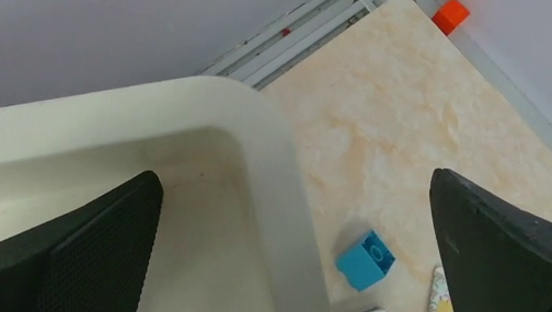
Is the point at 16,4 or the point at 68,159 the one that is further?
the point at 16,4

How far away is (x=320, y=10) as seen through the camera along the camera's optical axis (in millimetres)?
492

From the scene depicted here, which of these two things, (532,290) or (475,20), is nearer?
(532,290)

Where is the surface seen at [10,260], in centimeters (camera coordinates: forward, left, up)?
(8.2, 4.4, -1.7)

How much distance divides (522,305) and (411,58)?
15.50 inches

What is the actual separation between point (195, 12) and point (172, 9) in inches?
1.18

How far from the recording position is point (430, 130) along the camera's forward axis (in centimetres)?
43.7

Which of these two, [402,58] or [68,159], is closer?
[68,159]

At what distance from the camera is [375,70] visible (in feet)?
1.461

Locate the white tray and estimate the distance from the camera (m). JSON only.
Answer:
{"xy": [42, 130], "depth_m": 0.123}

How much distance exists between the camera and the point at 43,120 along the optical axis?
12.3cm

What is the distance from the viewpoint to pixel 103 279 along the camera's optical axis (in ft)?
0.359

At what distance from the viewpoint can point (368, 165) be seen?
42.2 centimetres

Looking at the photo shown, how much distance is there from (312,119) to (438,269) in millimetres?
168

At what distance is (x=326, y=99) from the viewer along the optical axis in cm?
43.2

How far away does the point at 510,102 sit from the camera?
470 millimetres

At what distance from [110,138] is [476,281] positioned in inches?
3.85

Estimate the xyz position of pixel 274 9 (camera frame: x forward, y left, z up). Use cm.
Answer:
(47.1, 0.2, 14.9)
